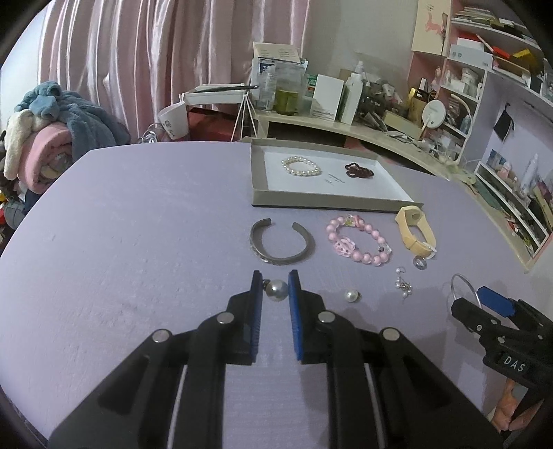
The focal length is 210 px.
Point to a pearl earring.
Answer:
(277, 290)

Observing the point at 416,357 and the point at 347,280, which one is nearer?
the point at 416,357

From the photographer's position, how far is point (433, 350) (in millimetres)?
151

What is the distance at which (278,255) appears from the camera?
22.9 cm

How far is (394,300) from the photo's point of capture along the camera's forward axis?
19.9 cm

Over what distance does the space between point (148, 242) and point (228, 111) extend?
76.8 cm

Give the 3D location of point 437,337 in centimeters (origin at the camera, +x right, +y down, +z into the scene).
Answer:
(18.2, 12.6, 16.2)

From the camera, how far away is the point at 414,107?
34.67 inches

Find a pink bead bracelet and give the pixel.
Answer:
(358, 242)

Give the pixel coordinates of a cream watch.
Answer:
(415, 235)

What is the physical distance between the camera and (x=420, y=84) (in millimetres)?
894

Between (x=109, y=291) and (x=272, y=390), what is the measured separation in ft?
0.59

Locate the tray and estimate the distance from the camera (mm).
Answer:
(328, 204), 292 mm

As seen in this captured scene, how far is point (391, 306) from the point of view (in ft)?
0.63

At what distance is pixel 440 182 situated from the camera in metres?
0.50

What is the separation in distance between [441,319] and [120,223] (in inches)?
16.73

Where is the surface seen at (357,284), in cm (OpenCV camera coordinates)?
(8.7, 6.3, 21.1)

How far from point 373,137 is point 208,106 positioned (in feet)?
2.56

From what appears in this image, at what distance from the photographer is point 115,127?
0.80 m

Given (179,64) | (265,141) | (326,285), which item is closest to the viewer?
(326,285)

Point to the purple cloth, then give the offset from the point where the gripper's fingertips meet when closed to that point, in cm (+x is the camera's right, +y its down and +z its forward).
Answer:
(138,242), offset (-16.2, -1.5, 8.2)

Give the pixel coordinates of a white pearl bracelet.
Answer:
[301, 166]

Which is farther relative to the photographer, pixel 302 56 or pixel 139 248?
pixel 302 56
